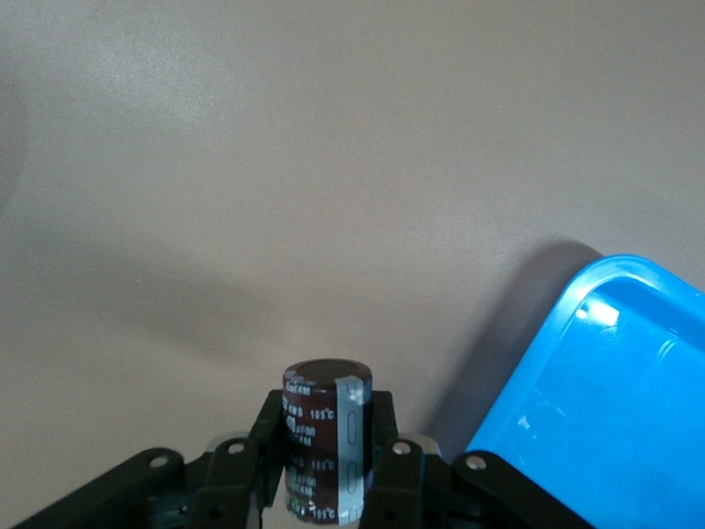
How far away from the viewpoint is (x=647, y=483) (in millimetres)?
287

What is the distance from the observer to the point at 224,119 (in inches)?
8.73

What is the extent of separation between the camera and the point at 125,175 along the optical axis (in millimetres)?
221

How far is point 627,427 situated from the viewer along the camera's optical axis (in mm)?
278

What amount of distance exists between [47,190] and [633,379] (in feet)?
1.181

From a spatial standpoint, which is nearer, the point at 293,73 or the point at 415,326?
the point at 293,73

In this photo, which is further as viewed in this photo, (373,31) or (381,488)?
(373,31)

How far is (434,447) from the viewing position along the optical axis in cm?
13.0

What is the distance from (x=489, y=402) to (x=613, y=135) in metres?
0.175

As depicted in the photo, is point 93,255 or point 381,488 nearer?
point 381,488

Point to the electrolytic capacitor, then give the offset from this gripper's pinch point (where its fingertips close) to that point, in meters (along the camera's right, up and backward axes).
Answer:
(325, 423), offset (0.001, 0.014, 0.032)

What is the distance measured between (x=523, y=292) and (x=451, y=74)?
13.2 cm

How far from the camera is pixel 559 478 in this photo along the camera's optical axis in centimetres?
27.9

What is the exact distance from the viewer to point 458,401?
0.263 meters

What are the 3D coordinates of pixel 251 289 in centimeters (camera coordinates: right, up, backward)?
(-5.8, -1.1, -23.8)

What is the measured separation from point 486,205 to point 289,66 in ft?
0.431

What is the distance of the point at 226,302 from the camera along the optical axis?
9.36 inches

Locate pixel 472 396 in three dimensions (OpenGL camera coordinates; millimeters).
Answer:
(72, -79, -264)
